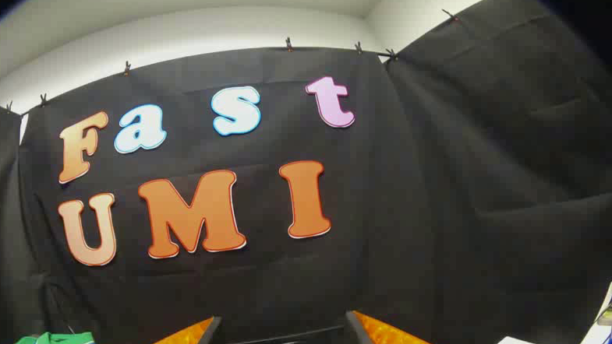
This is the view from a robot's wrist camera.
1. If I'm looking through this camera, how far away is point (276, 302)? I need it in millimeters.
Its depth is about 818 millimeters.
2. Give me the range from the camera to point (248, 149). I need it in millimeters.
That's 966 millimeters.
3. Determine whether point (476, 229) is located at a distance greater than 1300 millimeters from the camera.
No.
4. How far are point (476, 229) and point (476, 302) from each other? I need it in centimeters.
The distance is about 35.0 centimeters.
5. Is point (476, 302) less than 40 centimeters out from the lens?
No.
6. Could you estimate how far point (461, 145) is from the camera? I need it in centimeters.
Roughly 95.6 centimeters from the viewpoint.
